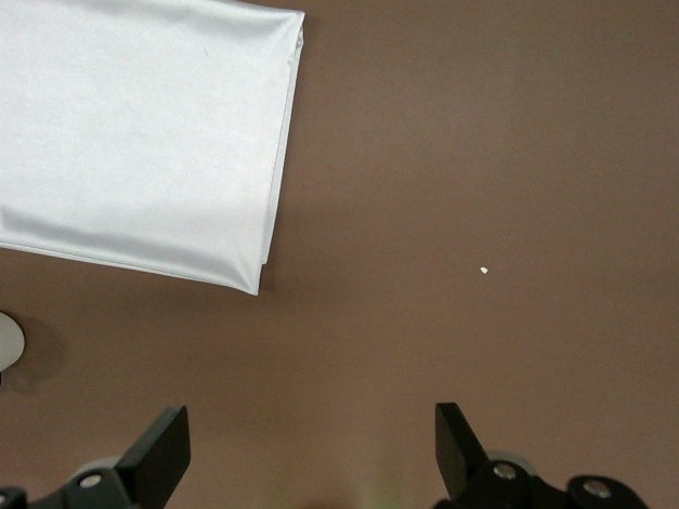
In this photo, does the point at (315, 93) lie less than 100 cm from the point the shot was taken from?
yes

